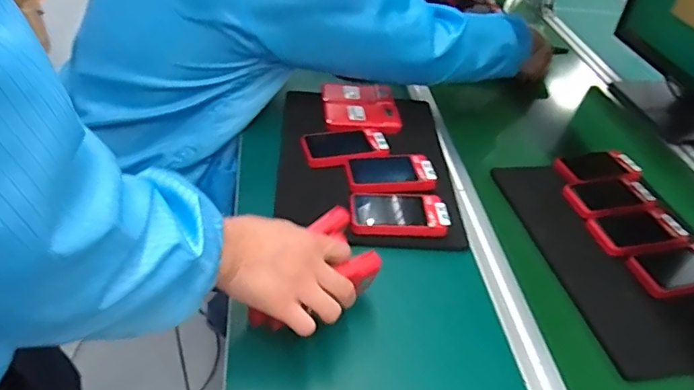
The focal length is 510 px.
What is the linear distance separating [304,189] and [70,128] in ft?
2.026

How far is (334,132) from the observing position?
0.782 metres

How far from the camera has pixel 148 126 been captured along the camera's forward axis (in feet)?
2.523

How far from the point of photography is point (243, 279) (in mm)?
443

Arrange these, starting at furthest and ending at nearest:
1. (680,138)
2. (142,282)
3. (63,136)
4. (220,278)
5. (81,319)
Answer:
(680,138) > (220,278) > (142,282) > (81,319) > (63,136)

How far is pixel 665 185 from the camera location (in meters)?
1.050

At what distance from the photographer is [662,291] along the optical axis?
0.624 meters

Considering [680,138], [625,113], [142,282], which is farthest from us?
[625,113]

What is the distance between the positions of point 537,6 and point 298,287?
3.925ft

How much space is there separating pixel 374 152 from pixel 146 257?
19.01 inches

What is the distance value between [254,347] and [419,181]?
12.50 inches

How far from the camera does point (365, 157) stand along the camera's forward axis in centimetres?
73.6

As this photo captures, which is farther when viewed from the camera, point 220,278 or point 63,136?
point 220,278

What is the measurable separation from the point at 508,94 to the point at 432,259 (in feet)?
1.881

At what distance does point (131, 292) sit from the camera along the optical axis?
291mm

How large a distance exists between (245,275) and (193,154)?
366 millimetres

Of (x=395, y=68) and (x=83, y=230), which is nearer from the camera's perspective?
(x=83, y=230)

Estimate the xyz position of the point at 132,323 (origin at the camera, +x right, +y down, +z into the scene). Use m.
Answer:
(-0.140, 0.084, 0.334)

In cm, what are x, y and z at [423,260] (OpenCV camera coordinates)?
(9.4, 8.0, 62.7)

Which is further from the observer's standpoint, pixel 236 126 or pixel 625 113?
pixel 625 113

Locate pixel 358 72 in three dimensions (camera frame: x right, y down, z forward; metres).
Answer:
(0.016, -0.181, 0.759)

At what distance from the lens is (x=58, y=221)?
207mm

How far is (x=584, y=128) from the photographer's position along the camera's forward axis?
1.216 metres
